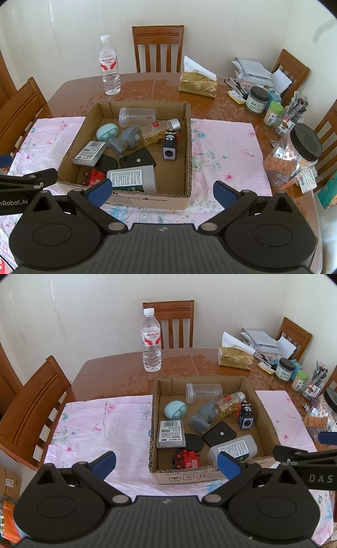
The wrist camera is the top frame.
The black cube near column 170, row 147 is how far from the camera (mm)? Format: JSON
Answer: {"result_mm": 308}
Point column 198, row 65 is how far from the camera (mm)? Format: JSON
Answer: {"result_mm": 445}
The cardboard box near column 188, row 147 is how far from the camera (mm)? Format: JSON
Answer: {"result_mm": 293}
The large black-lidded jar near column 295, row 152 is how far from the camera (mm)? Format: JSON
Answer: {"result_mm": 232}
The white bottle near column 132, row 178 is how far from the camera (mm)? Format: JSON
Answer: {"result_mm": 249}
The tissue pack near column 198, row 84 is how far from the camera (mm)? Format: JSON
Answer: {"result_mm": 494}
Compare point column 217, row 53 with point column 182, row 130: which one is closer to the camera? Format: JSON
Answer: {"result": "point column 182, row 130"}
